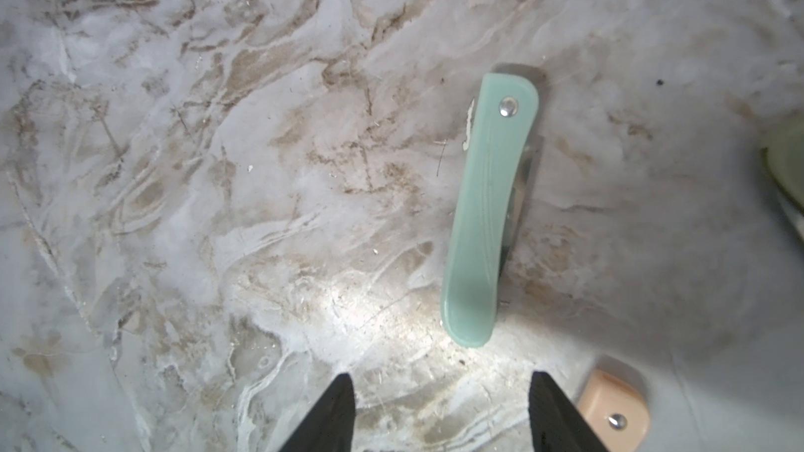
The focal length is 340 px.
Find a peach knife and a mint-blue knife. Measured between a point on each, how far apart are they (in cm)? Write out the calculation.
Peach knife: pixel (614, 416), depth ≈ 11.8 cm
Mint-blue knife: pixel (488, 212), depth ≈ 13.3 cm
Gap across the image ≈ 7.9 cm
Depth gap = 13.3 − 11.8 = 1.5 cm
Straight-line distance = √(gap across the image² + depth gap²) = √(7.9² + 1.5²) = 8.0 cm
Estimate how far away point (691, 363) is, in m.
0.116
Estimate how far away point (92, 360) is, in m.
0.210
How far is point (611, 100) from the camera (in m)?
0.118
